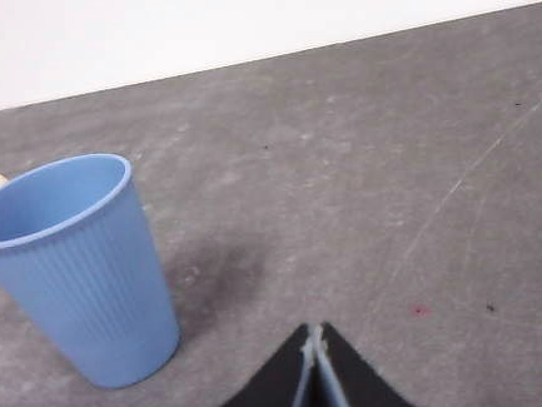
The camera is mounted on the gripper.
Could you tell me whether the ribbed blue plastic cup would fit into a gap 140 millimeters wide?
yep
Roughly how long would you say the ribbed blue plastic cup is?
about 122 millimeters
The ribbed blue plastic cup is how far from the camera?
about 242 millimeters
